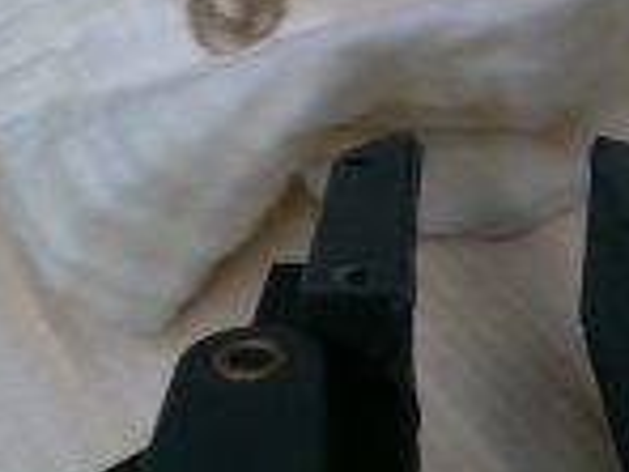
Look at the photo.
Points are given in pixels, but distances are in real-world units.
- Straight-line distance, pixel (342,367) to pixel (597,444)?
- 2.2 inches
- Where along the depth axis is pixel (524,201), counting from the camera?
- 4.9 inches
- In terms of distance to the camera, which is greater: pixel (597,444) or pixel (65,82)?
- Pixel (65,82)
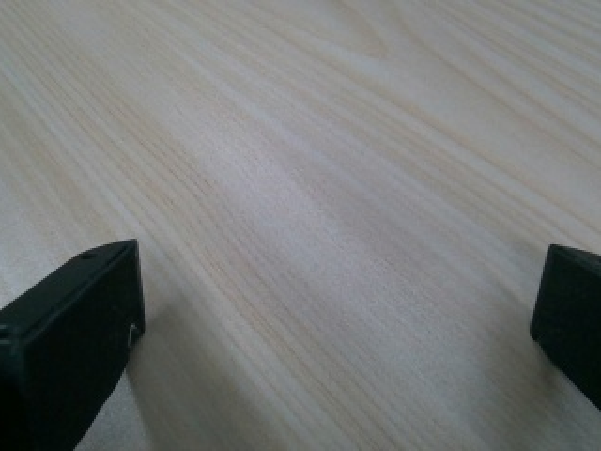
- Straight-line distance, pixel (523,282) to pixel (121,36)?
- 6.0 inches
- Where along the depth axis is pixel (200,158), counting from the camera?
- 4.7 inches
